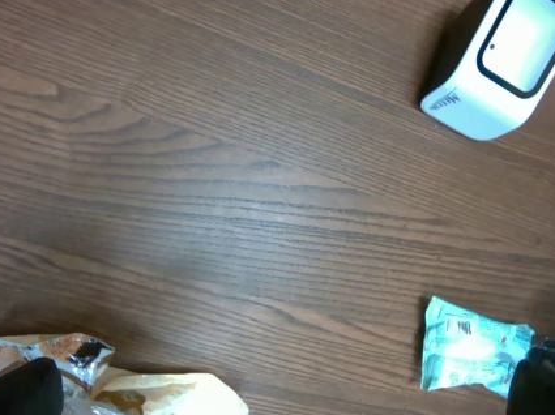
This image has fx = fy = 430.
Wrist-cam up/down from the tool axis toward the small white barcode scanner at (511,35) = up
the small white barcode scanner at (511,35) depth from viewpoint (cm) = 36.3
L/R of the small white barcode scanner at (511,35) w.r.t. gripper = right
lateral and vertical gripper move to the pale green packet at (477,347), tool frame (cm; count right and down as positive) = [19.4, 21.4]
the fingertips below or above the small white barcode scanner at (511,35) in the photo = below
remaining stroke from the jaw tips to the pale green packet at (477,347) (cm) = 25.6
